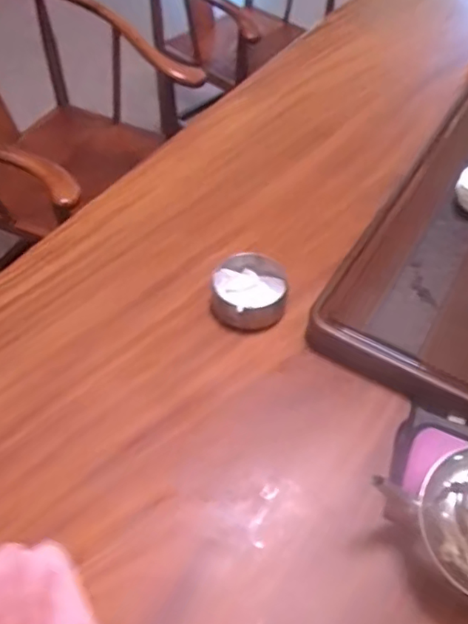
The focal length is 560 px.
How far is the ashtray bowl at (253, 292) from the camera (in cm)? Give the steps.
Edge pixels: (249, 252), (249, 332)
Real span ~ 12.3 cm
Apparent span = 332 - 252 = 80 px
Depth = focal length * real span / apparent span = 560 * 12.3 / 80 = 86.1 cm
